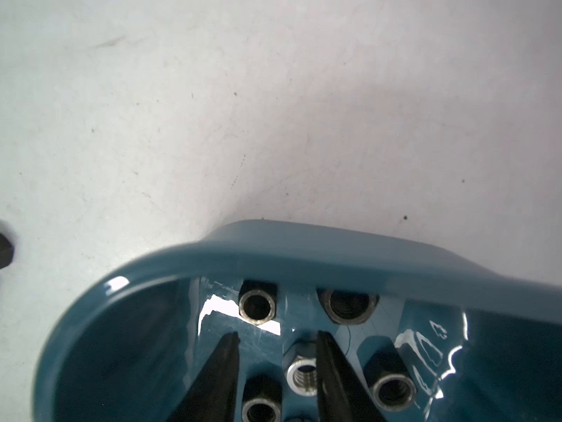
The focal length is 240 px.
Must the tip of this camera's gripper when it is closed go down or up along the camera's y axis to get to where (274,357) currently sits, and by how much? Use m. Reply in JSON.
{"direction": "down", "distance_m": 0.019}

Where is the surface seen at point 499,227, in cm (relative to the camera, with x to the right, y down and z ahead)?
(9.6, 0.7, 10.4)

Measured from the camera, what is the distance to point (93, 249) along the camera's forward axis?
0.376ft

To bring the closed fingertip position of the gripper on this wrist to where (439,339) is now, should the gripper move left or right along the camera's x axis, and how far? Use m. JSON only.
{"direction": "right", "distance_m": 0.076}

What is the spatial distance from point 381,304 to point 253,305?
60mm

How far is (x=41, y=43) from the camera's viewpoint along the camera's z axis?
9.7 centimetres

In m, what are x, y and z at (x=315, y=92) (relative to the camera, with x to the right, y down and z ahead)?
(0.014, -0.045, 0.097)

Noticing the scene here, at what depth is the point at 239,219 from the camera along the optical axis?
109mm

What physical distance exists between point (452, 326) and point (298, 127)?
0.112 meters

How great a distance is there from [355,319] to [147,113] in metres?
0.121

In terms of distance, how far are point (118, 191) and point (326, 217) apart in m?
0.096

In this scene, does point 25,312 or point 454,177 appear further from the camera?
point 25,312

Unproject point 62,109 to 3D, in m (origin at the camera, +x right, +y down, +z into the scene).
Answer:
(-0.095, -0.041, 0.102)

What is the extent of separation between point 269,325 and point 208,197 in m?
0.066

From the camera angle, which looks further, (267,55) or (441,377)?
(441,377)

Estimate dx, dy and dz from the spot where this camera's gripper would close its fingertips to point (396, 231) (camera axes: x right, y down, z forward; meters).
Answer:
(0.052, -0.042, 0.012)

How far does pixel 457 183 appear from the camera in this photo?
10.2cm

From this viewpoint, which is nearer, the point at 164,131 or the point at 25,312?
the point at 164,131

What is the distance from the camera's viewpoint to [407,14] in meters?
0.090

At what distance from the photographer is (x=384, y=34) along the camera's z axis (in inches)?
3.63

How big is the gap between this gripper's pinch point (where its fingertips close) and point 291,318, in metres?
0.022

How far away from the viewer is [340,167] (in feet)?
0.337

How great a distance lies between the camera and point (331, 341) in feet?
0.284

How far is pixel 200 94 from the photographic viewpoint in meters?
0.099
